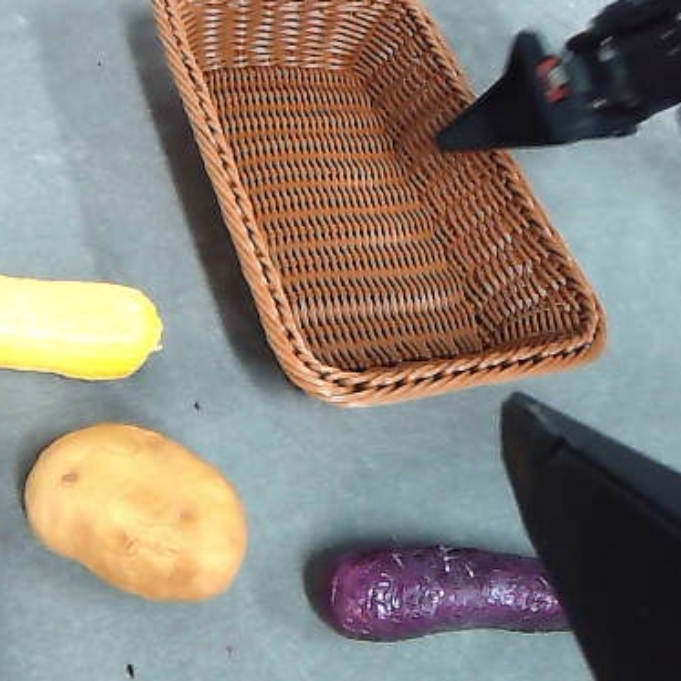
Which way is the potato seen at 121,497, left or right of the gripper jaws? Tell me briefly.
From what I can see, left.
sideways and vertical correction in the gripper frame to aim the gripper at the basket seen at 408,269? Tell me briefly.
It's 11.1 cm right and 11.2 cm down.
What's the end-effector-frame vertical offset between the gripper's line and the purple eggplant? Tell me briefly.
18.4 cm down.
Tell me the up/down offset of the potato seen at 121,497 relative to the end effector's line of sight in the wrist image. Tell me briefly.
Go 12.8 cm down.
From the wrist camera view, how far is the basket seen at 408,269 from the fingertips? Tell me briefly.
It's 38.9 cm.
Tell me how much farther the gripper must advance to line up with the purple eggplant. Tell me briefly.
16.4 cm along the approach axis.
